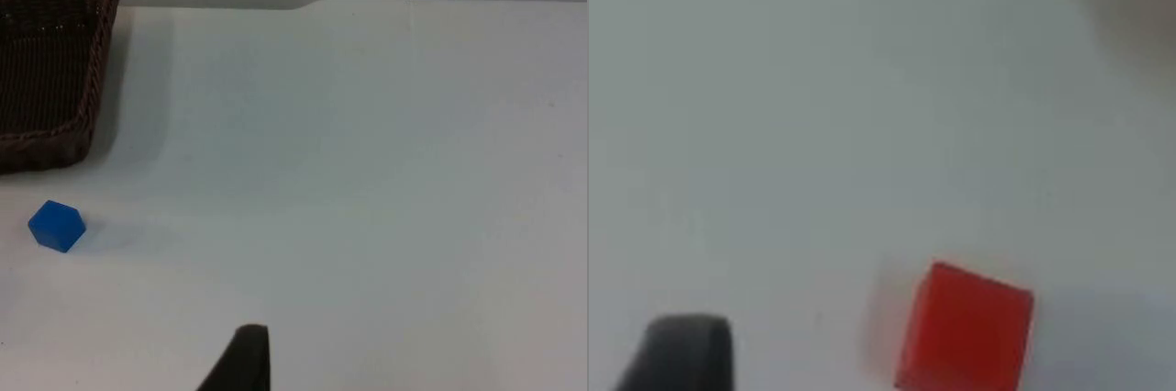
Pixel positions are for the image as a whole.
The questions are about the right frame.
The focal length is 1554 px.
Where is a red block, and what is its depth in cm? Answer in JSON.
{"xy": [964, 336], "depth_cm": 41.5}
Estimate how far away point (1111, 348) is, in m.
0.450
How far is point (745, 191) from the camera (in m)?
0.455
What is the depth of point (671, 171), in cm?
45.5
